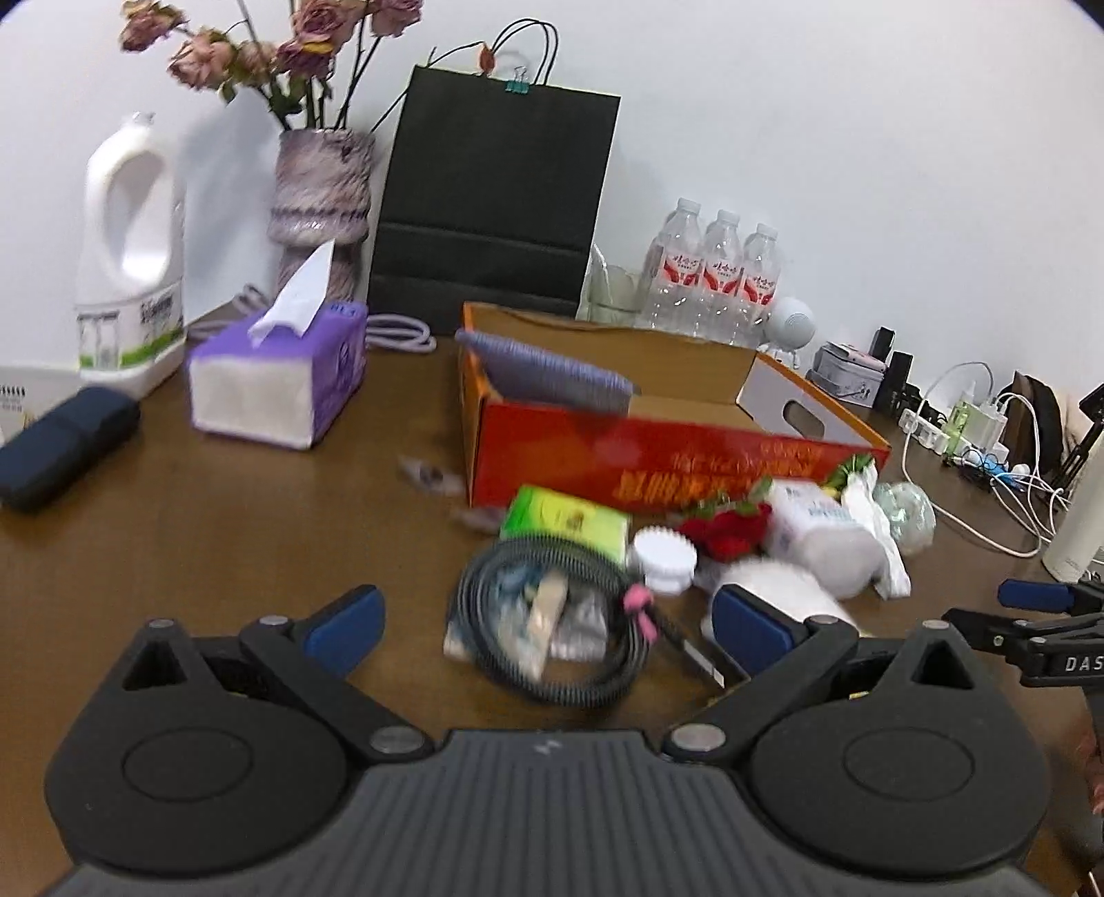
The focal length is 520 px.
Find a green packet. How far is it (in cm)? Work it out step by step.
Position in the image: (599, 528)
Endpoints: (508, 509), (627, 536)
Apparent size = sqrt((627 - 508)^2 + (536 - 509)^2) = 122 px
Physical size ≈ 6.6 cm
Distance = focal length * physical size / apparent size = 520 * 6.6 / 122 = 28.1 cm
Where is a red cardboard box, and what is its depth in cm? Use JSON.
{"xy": [688, 444], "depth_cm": 30.1}
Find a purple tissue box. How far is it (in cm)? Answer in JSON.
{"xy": [281, 390], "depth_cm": 29.9}
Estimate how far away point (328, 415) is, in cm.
34.3
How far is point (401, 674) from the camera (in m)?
0.195
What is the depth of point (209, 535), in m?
0.233
